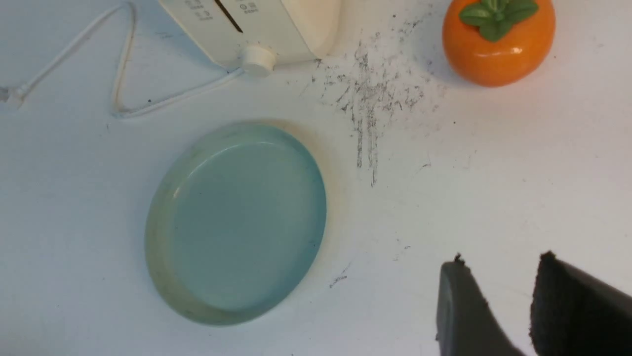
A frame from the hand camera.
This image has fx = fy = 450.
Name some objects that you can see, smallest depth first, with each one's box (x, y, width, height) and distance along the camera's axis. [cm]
orange persimmon: [442, 0, 113, 87]; 33.3 cm
white toaster: [160, 0, 182, 77]; 40.0 cm
light green plate: [146, 125, 180, 200]; 42.7 cm

